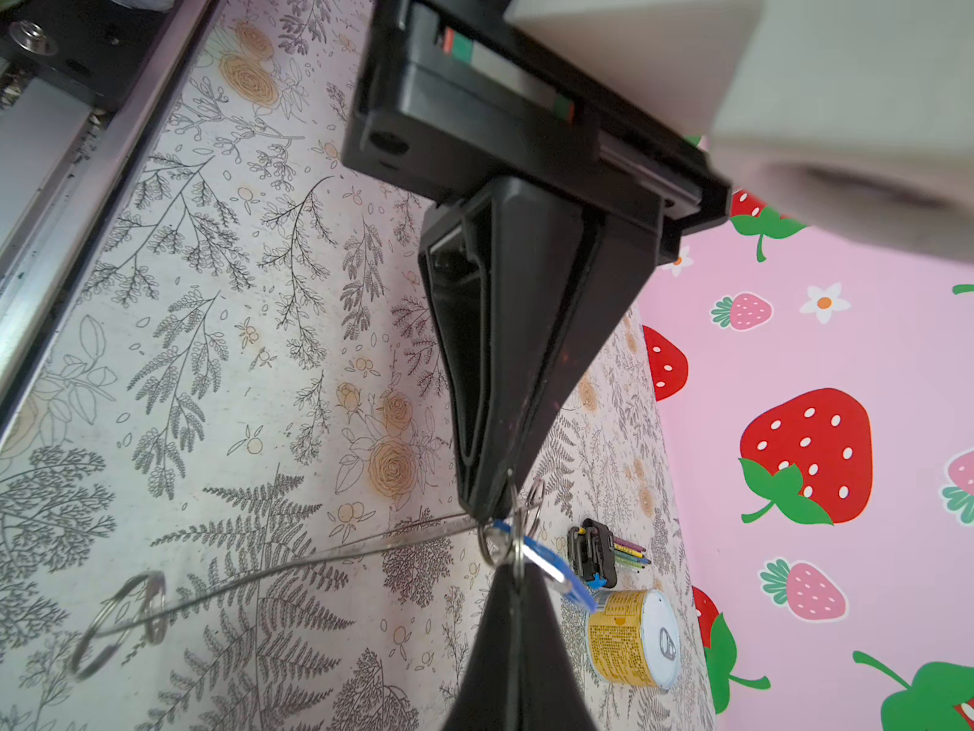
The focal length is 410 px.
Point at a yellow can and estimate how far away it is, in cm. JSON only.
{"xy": [633, 630], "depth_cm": 36.9}
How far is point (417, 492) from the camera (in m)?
0.304
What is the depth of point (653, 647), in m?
0.373
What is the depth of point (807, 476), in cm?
59.4
